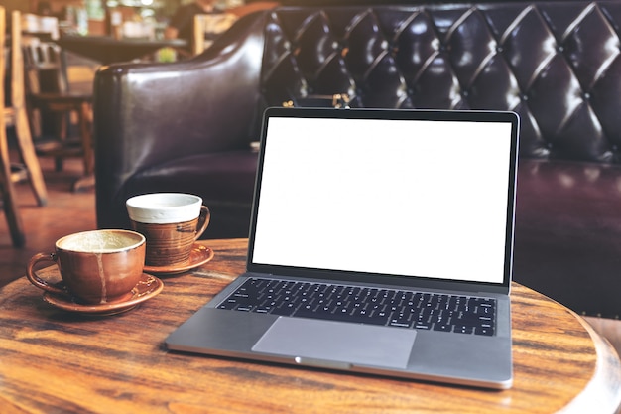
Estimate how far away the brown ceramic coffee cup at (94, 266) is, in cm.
70.4
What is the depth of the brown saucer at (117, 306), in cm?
72.5
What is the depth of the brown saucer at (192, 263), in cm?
88.8
